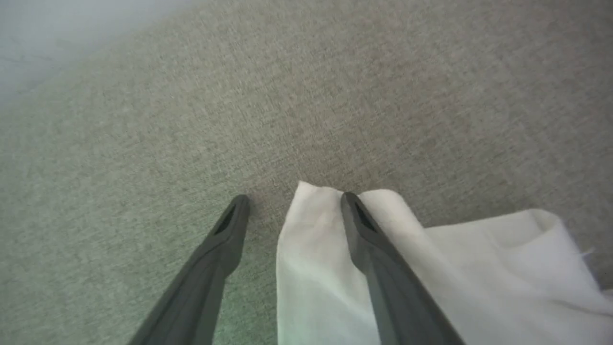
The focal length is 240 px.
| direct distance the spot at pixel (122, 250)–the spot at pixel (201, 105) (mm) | 83 |
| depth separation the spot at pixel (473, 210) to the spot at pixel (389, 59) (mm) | 22 |
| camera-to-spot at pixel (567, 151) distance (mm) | 106 |
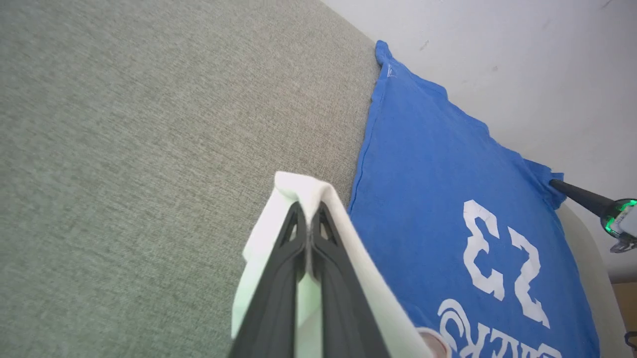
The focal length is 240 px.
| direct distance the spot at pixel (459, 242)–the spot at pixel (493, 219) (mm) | 75 |
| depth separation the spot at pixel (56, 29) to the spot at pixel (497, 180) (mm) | 159 |
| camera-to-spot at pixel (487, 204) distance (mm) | 252 |
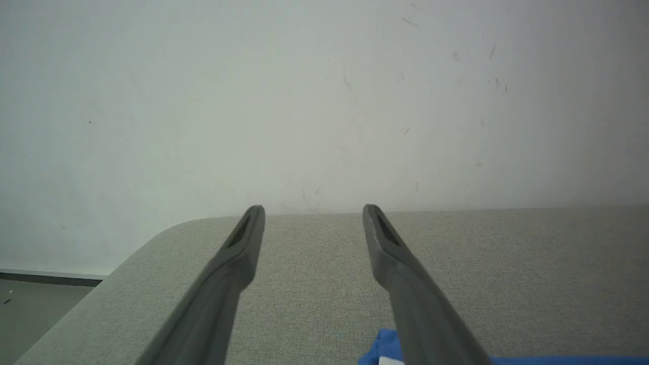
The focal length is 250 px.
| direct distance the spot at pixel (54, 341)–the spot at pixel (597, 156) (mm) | 954 |
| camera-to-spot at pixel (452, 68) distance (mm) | 467 |
